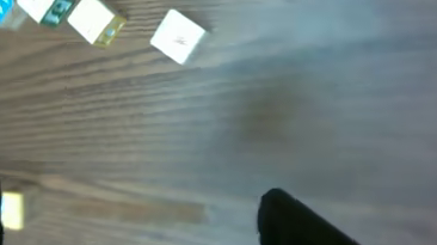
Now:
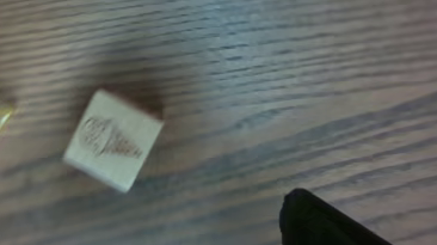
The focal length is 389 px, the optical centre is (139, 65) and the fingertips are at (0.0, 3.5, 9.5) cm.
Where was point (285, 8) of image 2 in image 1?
out of view
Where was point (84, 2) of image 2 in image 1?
out of view
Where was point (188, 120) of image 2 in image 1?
[223, 36]
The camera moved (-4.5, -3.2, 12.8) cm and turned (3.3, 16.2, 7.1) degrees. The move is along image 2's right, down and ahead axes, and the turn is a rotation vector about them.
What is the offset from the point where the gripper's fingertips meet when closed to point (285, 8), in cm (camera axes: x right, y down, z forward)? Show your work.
Match in image 1: out of view, so can't triangulate
Estimated depth ≈ 17.7 cm
Right of the camera = (x - centre x) * depth / focal length = (285 - 139) * 17.7 / 389 = 6.6 cm
Down from the camera = (y - centre y) * depth / focal length = (8 - 65) * 17.7 / 389 = -2.6 cm
From the fingertips = (right, down, depth) - fingertips = (6.6, -2.6, 17.7) - (0.0, 3.5, 9.5) = (6.6, -6.1, 8.2) cm
Would closing now pinch that exact spot? no
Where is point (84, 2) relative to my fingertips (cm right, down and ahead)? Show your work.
Match in image 1: out of view, so can't triangulate
Estimated depth ≈ 18.5 cm
Right of the camera = (x - centre x) * depth / focal length = (84 - 139) * 18.5 / 389 = -2.6 cm
Down from the camera = (y - centre y) * depth / focal length = (2 - 65) * 18.5 / 389 = -3.0 cm
From the fingertips = (right, down, depth) - fingertips = (-2.6, -3.0, 18.5) - (0.0, 3.5, 9.5) = (-2.6, -6.5, 9.0) cm
Would closing now pinch that exact spot? no
